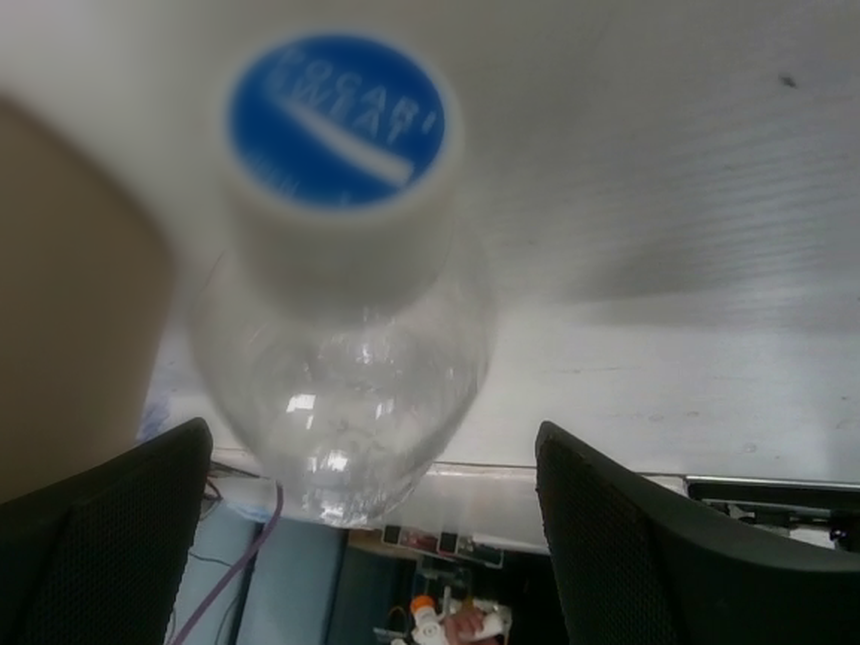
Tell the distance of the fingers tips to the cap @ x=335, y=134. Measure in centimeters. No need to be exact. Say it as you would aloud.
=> Ten centimetres
